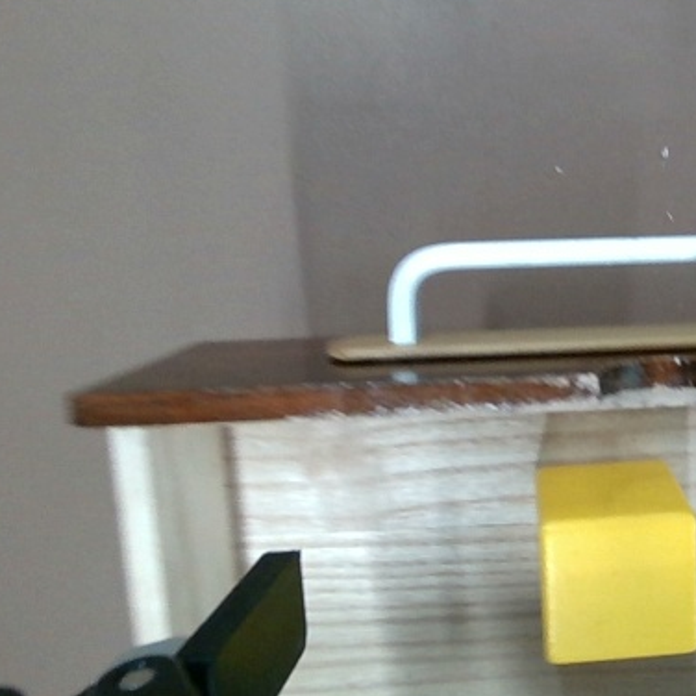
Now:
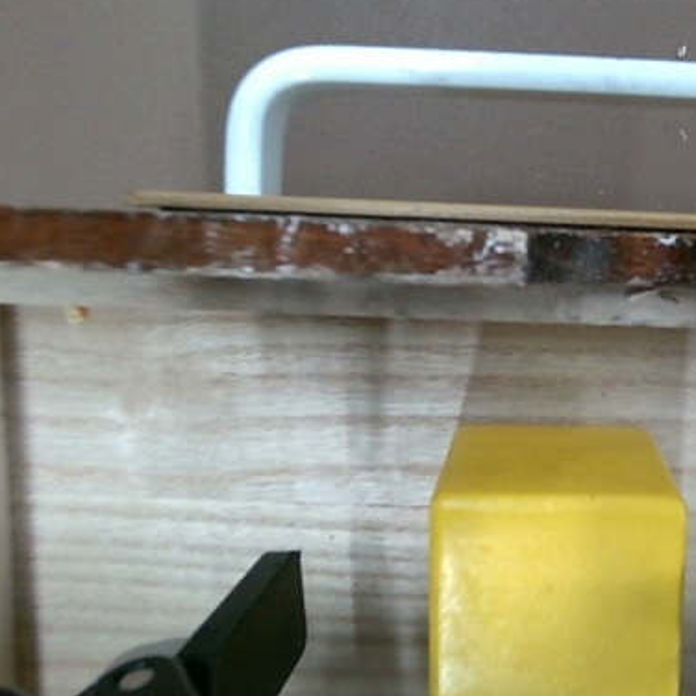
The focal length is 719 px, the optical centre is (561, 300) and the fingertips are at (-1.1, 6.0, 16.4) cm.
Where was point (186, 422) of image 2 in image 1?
[349, 480]
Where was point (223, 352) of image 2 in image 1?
[372, 431]
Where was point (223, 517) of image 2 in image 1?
[378, 542]
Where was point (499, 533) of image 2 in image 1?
[582, 543]
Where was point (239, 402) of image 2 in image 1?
[385, 464]
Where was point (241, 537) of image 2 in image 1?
[391, 555]
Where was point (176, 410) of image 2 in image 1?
[343, 472]
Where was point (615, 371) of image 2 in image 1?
[639, 422]
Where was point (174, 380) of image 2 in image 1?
[340, 452]
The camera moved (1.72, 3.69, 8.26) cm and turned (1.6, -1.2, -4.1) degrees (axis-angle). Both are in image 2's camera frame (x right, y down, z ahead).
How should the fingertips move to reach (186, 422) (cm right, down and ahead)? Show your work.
Same point in image 1: (349, 480)
Lens distortion: small
Corrected for the turn = (349, 480) rotated by (-1.6, 1.2, 4.1) degrees = (351, 485)
Shift in x = 351 - 186 = 165 px
Pixels from centre = 351 - 561 = -210 px
Depth = (focal length * move right - pixels from centre * move ahead) / shift = (719 * 1.72 - (-210) * 8.26) / 165 = (1236.68 - (-1734.6)) / 165 = 2971.28 / 165 = 18.0 cm
Right of the camera = (x - centre x) * depth / focal length = (186 - 561) * 18.0 / 719 = -9.4 cm
Down from the camera = (y - centre y) * depth / focal length = (422 - 300) * 18.0 / 719 = 3.1 cm
From the fingertips = (right, down, depth) - fingertips = (-9.4, 3.1, 18.0) - (-1.1, 6.0, 16.4) = (-8.3, -2.9, 1.6) cm
Would the fingertips close on that exact spot? no
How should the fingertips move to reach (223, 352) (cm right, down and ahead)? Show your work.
Same point in image 1: (372, 431)
Lens distortion: small
Corrected for the turn = (372, 431) rotated by (-1.6, 1.2, 4.1) degrees = (377, 438)
Shift in x = 377 - 223 = 154 px
Pixels from centre = 377 - 561 = -184 px
Depth = (focal length * move right - pixels from centre * move ahead) / shift = (719 * 1.72 - (-184) * 8.26) / 154 = (1236.68 - (-1519.84)) / 154 = 2756.52 / 154 = 17.9 cm
Right of the camera = (x - centre x) * depth / focal length = (223 - 561) * 17.9 / 719 = -8.4 cm
Down from the camera = (y - centre y) * depth / focal length = (352 - 300) * 17.9 / 719 = 1.3 cm
From the fingertips = (right, down, depth) - fingertips = (-8.4, 1.3, 17.9) - (-1.1, 6.0, 16.4) = (-7.3, -4.7, 1.5) cm
Would the fingertips close on that exact spot? no
